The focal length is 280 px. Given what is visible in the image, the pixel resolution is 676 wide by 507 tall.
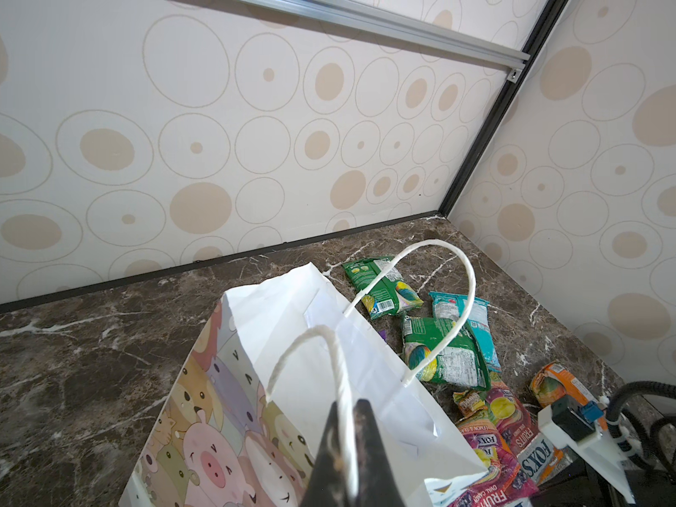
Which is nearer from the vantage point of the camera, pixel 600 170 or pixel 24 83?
pixel 24 83

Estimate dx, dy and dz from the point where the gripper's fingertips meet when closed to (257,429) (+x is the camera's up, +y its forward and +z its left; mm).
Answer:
(-46, 75, 50)

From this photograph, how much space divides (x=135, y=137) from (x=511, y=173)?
87.8 cm

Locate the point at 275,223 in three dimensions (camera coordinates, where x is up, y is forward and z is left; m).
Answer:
(0.064, 0.652, 0.140)

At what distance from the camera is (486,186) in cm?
86.3

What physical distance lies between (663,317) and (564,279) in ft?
0.618

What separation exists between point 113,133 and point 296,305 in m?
0.369

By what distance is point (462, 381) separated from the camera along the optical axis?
47.8 centimetres

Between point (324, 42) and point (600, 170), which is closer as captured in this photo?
point (324, 42)

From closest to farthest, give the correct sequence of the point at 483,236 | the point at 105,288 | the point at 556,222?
the point at 105,288 < the point at 556,222 < the point at 483,236

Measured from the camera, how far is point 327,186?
2.184 ft

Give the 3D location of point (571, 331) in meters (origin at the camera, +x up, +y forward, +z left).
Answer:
(-0.197, 0.738, -0.630)

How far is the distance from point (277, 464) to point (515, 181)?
34.90 inches

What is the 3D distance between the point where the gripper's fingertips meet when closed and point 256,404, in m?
0.095

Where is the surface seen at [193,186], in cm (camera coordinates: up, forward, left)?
(10.8, 50.4, 24.9)

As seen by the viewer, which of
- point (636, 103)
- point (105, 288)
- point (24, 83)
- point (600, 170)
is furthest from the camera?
point (600, 170)

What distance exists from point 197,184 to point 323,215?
0.299m

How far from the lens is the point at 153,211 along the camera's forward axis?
49.4 cm

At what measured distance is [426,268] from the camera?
716mm

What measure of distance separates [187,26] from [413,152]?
545mm

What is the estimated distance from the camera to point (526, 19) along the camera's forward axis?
63.7 centimetres

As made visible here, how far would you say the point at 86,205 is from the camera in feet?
1.436

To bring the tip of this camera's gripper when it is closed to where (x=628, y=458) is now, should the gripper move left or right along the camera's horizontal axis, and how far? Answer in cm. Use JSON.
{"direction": "right", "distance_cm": 30.4}

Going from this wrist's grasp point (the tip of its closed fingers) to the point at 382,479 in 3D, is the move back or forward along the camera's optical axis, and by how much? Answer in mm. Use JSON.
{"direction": "back", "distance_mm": 29}

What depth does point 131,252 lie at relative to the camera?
517 millimetres

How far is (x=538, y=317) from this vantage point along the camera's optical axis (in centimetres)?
68.8

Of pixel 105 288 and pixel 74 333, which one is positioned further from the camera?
pixel 105 288
